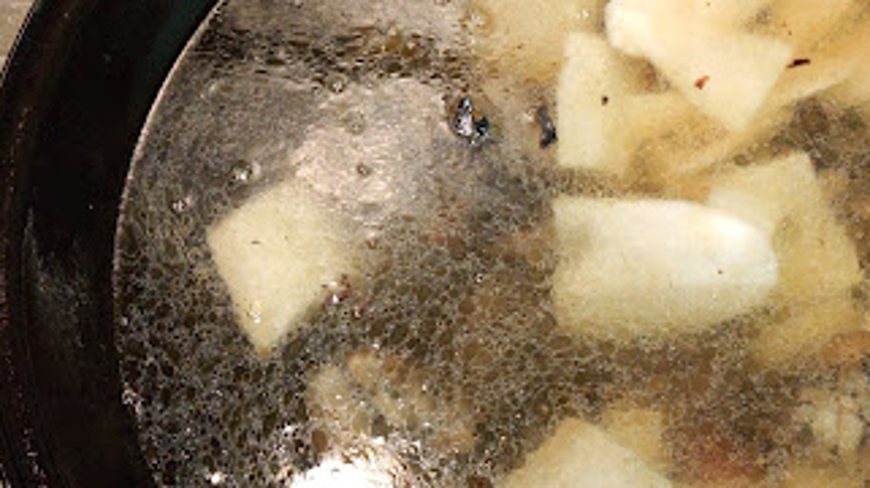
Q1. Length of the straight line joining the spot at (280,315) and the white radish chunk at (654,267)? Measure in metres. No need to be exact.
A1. about 0.10 meters

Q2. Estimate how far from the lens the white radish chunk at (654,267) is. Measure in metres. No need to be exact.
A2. about 0.39 meters

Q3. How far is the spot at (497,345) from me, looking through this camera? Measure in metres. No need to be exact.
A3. about 0.38 meters

